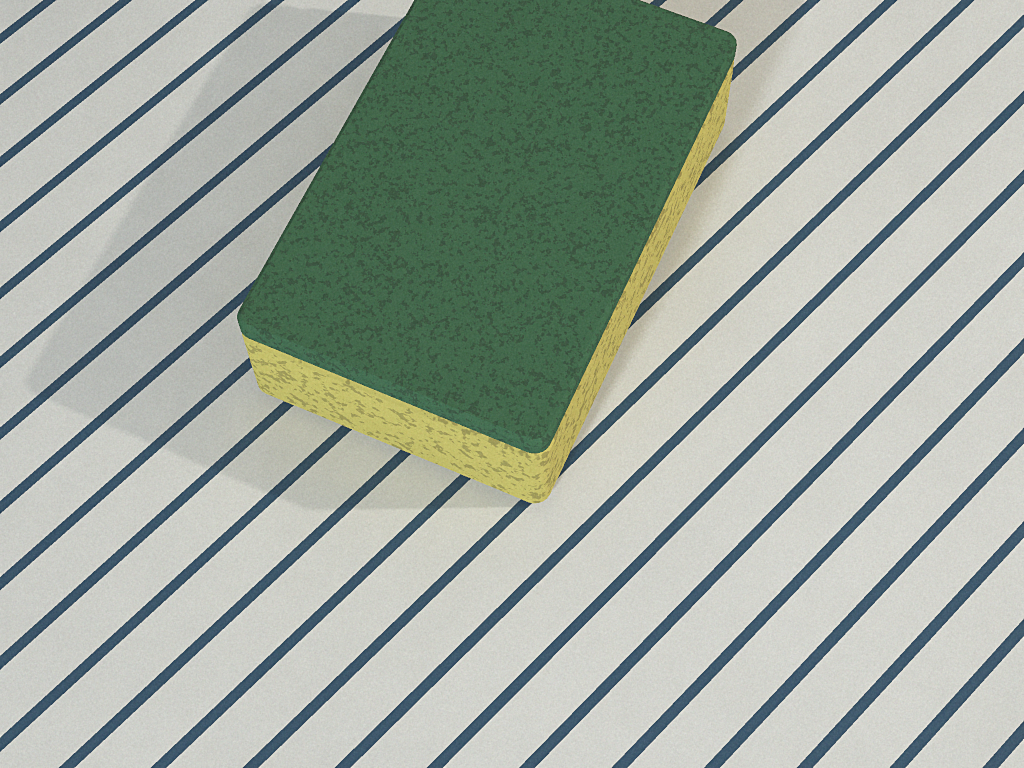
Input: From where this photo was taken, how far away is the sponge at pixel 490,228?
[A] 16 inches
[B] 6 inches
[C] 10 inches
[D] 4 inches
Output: [A] 16 inches
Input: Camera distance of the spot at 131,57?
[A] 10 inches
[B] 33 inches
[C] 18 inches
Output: [C] 18 inches
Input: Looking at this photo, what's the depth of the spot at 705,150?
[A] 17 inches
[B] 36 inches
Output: [A] 17 inches
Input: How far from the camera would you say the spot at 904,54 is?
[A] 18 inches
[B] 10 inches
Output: [A] 18 inches
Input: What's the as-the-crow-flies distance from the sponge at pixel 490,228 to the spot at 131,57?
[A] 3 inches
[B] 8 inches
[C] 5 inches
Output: [C] 5 inches
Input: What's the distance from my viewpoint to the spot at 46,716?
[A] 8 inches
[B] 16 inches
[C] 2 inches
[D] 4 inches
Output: [B] 16 inches
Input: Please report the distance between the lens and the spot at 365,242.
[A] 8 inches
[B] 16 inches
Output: [B] 16 inches
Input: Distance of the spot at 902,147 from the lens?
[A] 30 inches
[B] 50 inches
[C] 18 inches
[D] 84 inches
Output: [C] 18 inches
